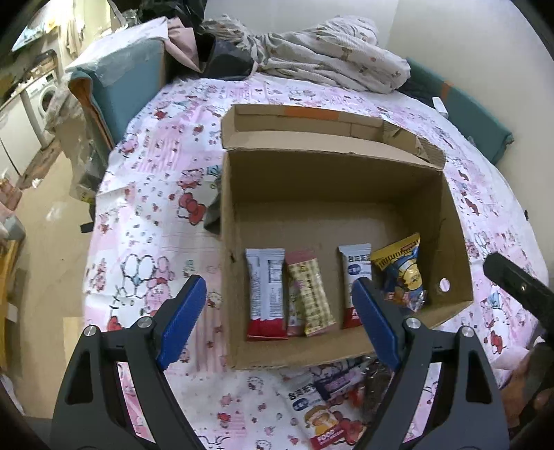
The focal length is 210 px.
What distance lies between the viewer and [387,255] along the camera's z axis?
0.830 feet

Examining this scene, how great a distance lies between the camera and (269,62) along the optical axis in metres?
0.745

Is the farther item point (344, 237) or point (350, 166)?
point (344, 237)

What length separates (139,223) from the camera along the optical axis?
277 mm

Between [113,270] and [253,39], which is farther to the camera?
[253,39]

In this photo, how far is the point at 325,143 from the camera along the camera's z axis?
22.2 centimetres

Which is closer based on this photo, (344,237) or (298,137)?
(298,137)

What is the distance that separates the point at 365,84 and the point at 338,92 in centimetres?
23.4

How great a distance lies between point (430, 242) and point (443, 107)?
111.4cm

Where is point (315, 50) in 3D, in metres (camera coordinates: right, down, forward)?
(0.162, -0.755, 0.702)

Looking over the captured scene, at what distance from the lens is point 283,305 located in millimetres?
234

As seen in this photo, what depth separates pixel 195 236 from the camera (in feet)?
0.920

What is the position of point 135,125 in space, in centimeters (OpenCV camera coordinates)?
(-34.9, -23.7, 39.7)

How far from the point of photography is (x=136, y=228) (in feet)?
0.892

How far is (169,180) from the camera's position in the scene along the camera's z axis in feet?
1.085

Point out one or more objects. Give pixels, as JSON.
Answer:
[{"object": "white rice-cake packet", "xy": [354, 277]}]

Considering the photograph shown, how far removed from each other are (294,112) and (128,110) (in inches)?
15.94

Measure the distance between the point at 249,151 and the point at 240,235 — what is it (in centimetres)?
11.2
